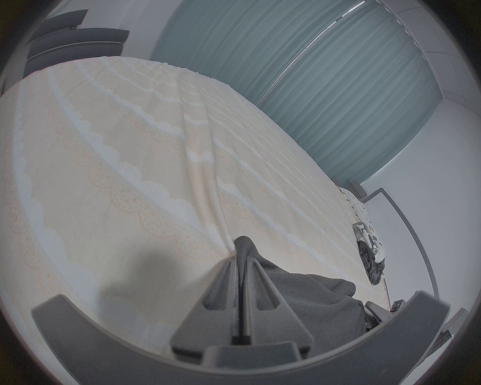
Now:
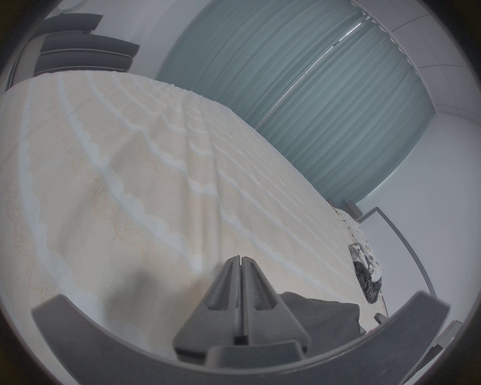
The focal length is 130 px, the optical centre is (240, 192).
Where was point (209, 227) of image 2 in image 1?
[203, 194]
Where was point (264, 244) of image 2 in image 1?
[265, 215]
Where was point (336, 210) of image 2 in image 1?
[340, 189]
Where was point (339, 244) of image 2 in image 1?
[343, 222]
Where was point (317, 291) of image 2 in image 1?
[321, 267]
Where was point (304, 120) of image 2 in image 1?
[307, 96]
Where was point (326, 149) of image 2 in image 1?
[331, 126]
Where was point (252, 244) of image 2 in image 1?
[251, 214]
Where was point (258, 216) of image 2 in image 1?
[258, 186]
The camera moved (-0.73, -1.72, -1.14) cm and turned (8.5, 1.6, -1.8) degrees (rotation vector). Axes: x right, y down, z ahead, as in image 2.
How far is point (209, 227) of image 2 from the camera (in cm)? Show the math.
In image 1: (203, 194)
Lens distortion: small
Without the rotation = (203, 194) rotated by (-8.5, -1.6, 1.8) degrees = (198, 212)
Shift in y = 212 − 227 = -15 px
Pixels from centre = 212 − 192 = 20 px
Depth = (focal length × move down − pixels from centre × move ahead) / shift = (130 × (-1.72) − 20 × (-1.14)) / (-15) = (-223.6 − (-22.8)) / (-15) = -200.8 / (-15) = 13.4 cm
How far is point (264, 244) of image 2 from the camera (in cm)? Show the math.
In image 1: (265, 215)
Lens distortion: small
Without the rotation = (265, 215) rotated by (-8.5, -1.6, 1.8) degrees = (261, 236)
Shift in y = 236 − 244 = -8 px, too small to triangulate
Depth ≈ 17.1 cm
